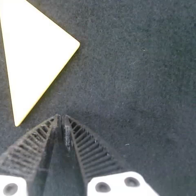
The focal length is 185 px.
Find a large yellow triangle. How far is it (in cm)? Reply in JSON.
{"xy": [32, 53], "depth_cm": 14.7}
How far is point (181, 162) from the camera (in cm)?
15.5
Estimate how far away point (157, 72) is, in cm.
15.3
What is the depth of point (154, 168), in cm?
15.4
